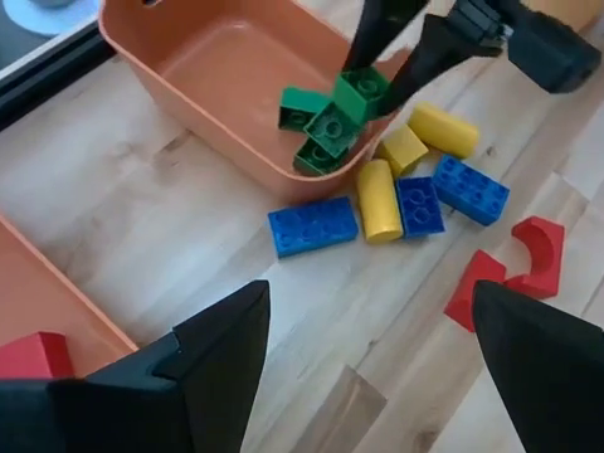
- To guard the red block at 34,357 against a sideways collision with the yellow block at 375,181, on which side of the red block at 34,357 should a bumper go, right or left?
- right
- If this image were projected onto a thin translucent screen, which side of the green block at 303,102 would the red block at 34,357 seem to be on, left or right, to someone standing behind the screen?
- right
